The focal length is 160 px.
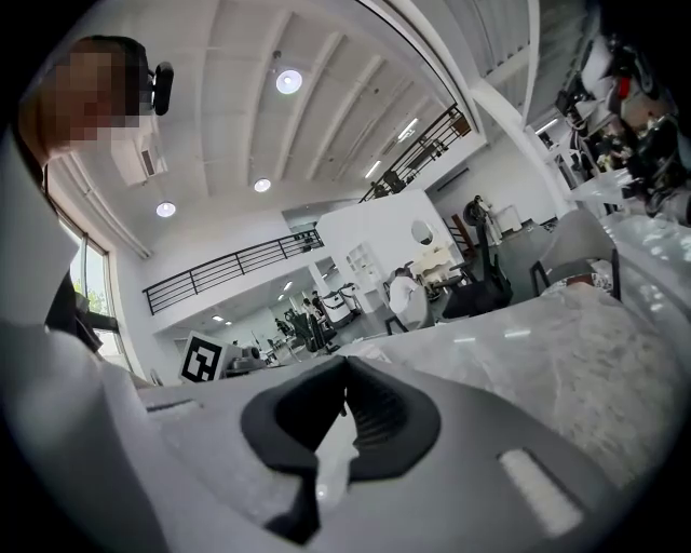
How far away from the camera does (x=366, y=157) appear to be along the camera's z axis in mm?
7193

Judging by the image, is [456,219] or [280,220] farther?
[280,220]

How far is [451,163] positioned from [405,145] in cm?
461.6

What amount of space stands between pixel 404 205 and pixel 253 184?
605.2 cm

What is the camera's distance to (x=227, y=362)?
0.522ft

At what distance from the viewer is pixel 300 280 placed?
6584mm

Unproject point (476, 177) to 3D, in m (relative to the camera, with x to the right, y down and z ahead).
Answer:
(3.957, -2.976, 3.710)

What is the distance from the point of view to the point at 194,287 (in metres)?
3.87

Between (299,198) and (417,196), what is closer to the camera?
(417,196)

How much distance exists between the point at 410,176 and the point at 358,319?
511.7 cm

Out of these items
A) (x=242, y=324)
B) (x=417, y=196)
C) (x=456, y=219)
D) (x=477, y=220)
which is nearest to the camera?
(x=477, y=220)

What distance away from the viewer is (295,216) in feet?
22.49

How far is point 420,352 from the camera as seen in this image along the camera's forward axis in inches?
20.92

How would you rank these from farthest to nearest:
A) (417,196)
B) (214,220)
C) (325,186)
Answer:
(325,186) > (214,220) > (417,196)

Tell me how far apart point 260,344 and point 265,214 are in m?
5.57

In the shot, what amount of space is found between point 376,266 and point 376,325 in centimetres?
170.0

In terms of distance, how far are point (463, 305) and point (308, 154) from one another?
7.46 metres

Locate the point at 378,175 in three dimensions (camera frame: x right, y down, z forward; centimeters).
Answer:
(179.3, -562.9, 822.1)

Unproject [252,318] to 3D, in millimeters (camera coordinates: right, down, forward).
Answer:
(-4281, 1938, 6640)

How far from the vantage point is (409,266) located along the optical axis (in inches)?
144.56

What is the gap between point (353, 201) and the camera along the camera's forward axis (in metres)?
8.19

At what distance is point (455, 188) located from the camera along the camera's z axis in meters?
4.30

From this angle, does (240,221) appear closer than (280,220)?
Yes
